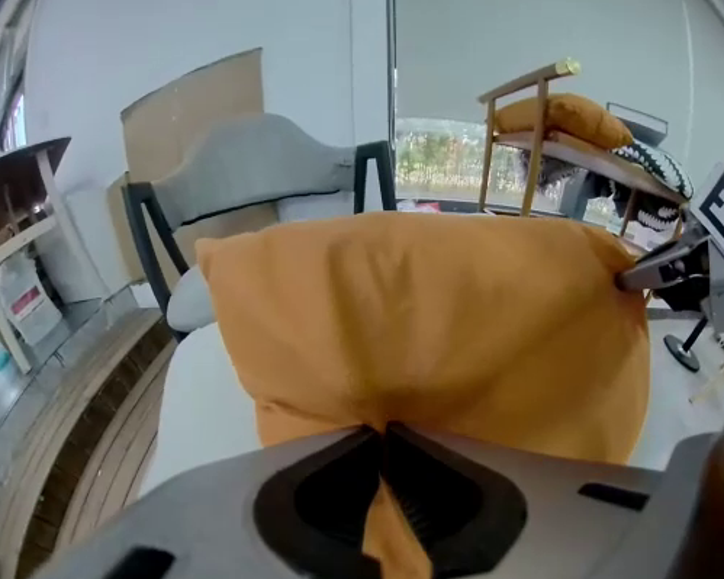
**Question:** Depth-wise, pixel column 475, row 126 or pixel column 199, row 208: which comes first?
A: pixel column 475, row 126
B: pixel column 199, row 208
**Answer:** B

